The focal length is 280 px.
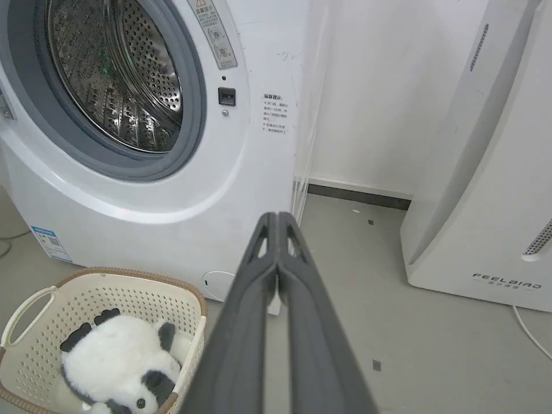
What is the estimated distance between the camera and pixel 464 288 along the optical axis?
668mm

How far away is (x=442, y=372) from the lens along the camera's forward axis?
1.836ft

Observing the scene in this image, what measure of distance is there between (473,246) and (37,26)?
88.3 cm

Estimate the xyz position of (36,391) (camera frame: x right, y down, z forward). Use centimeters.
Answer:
(-39.2, 30.2, 43.6)

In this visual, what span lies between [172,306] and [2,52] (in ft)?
1.661

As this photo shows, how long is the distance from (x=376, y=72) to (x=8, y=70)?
0.770 meters

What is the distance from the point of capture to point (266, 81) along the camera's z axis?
1.053 ft

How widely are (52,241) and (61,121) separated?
1.059ft

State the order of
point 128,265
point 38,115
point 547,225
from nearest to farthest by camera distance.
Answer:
1. point 38,115
2. point 547,225
3. point 128,265

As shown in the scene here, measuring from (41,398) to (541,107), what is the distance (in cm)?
89.6

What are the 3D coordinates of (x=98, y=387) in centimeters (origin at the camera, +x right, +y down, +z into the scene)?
(-27.6, 28.0, 42.3)

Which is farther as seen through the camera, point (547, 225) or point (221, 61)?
point (547, 225)

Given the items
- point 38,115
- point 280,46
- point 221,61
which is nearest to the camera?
point 280,46

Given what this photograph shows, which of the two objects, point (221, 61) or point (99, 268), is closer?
point (221, 61)

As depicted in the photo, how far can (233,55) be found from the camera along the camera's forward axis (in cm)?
33.0

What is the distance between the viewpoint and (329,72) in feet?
2.529

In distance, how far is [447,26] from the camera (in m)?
0.645

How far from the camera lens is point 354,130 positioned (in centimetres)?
85.2

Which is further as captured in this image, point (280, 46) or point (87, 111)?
point (87, 111)

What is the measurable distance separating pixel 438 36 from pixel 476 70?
0.790 feet

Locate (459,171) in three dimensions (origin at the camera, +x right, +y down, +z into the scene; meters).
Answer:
(0.346, -0.068, 0.534)

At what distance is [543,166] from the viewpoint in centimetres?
44.3

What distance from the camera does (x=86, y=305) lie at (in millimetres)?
558
